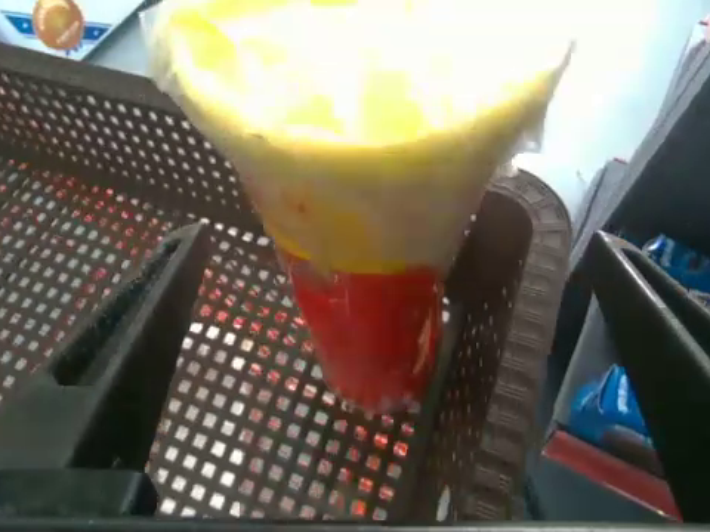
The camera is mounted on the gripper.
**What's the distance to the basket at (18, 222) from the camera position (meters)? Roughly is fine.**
about 0.34 meters

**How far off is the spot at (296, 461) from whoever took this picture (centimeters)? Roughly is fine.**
about 26 centimeters

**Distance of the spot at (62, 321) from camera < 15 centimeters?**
nope

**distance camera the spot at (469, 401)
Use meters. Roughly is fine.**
about 0.23 meters

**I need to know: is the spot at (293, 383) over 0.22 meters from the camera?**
yep

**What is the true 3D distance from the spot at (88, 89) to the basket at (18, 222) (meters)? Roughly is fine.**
about 0.12 meters

